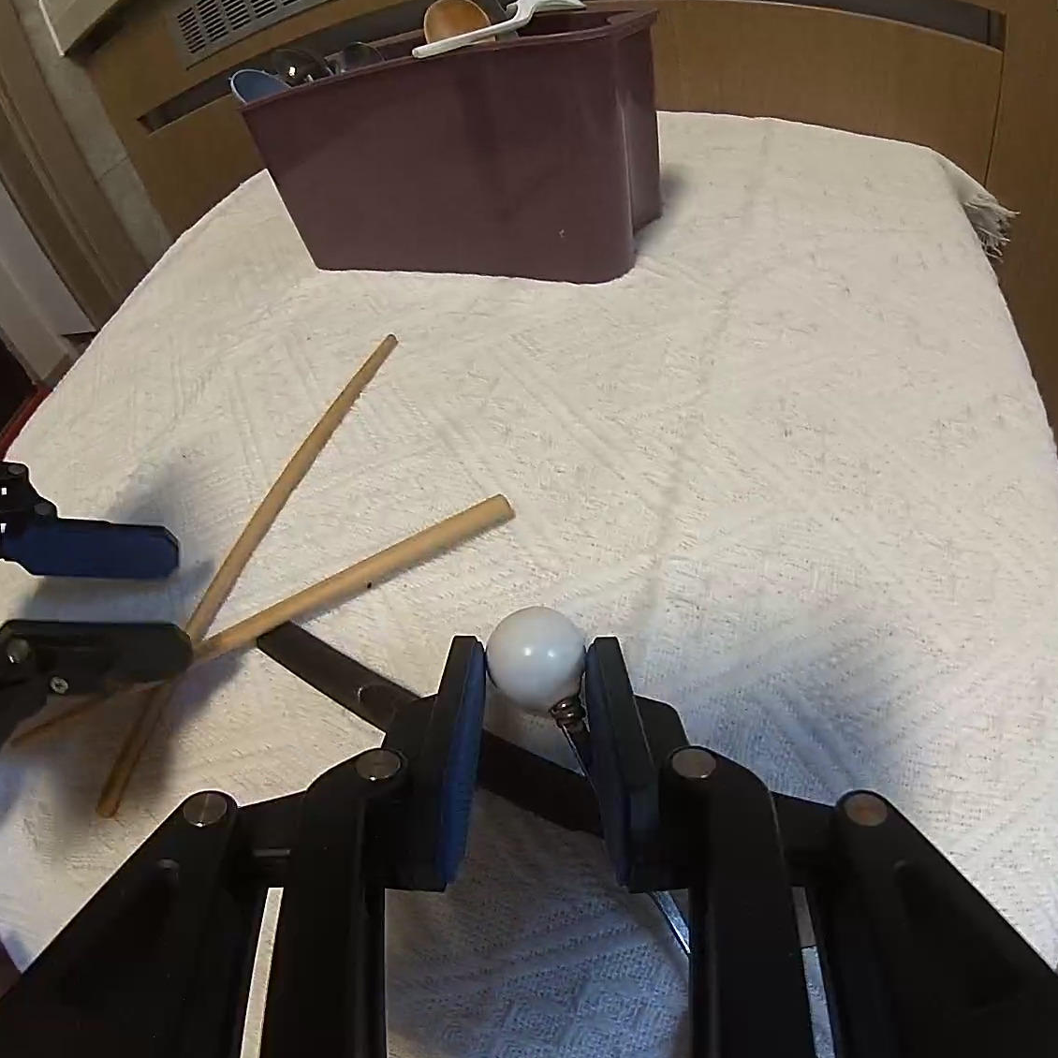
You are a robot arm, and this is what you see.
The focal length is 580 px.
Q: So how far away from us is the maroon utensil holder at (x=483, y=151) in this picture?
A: Approx. 0.19 meters.
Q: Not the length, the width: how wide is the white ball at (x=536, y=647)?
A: Approx. 0.02 meters.
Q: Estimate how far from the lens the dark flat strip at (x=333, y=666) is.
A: Approx. 0.14 meters.
